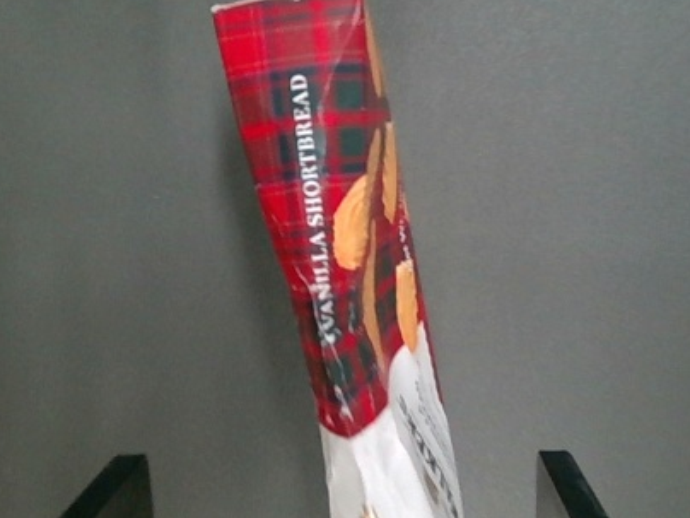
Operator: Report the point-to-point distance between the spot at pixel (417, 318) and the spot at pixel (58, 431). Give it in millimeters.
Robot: ~172 mm
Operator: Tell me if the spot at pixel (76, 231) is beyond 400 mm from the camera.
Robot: no
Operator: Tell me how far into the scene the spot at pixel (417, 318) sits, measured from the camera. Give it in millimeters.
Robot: ~266 mm
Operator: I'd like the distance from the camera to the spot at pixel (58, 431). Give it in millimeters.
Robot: ~308 mm
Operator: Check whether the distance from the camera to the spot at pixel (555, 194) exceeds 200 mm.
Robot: yes
